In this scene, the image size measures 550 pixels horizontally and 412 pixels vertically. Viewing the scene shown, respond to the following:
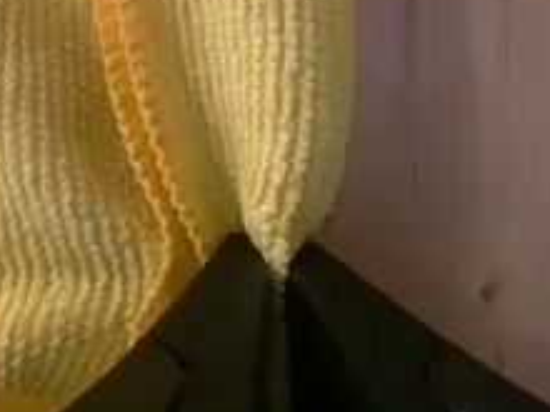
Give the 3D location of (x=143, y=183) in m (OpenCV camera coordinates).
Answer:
(-0.017, -0.003, 0.102)

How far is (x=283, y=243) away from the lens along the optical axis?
0.099 metres

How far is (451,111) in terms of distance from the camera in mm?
104

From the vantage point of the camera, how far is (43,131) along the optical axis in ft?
0.325

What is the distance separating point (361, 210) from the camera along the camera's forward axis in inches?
4.09

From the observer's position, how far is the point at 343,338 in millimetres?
78

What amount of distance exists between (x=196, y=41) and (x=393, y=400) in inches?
2.12

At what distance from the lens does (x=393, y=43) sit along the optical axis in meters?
0.105

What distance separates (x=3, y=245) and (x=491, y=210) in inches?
2.40

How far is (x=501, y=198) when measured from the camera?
10.4 cm

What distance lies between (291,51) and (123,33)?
2.2 centimetres

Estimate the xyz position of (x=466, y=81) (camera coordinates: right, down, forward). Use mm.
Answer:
(24, -16, 104)

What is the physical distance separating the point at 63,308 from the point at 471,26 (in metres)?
0.063

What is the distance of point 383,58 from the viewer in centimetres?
10.5

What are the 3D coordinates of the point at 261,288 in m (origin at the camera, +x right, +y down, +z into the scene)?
(-0.002, 0.009, 0.091)

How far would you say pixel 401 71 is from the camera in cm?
10.4
